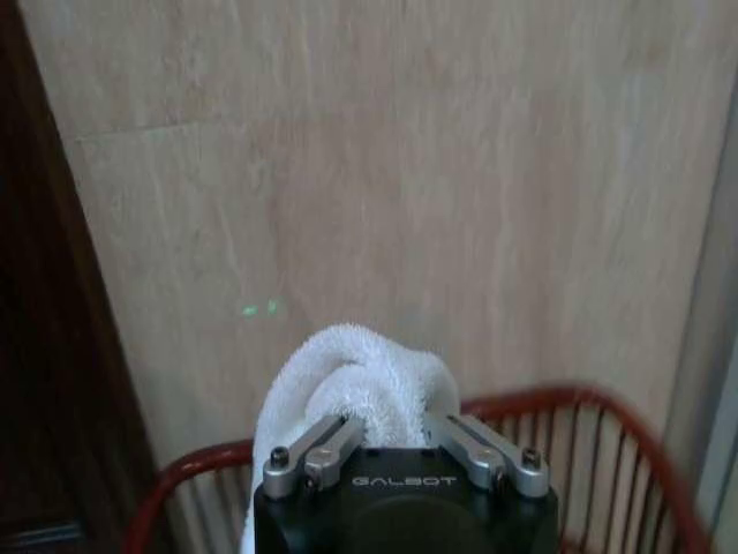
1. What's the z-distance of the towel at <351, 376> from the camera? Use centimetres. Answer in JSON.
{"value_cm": 18.2}
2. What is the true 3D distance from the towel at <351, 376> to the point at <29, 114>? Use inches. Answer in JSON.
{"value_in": 10.3}
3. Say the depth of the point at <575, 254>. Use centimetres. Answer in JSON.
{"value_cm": 33.3}
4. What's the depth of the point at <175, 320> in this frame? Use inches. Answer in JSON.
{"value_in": 12.9}
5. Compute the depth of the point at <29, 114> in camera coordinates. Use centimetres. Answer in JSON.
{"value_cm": 25.1}
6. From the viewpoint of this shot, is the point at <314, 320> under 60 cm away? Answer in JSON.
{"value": true}
